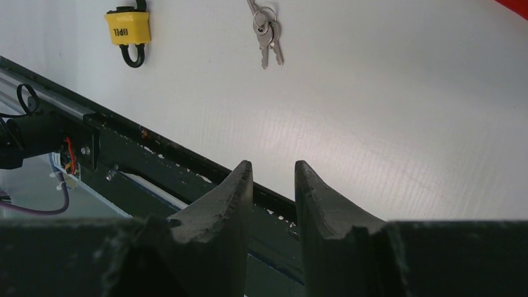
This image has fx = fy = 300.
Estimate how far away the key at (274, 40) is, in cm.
26.4
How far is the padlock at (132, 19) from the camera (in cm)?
34.5
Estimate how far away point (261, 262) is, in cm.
32.7
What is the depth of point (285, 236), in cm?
30.6
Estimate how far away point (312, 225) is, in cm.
7.6
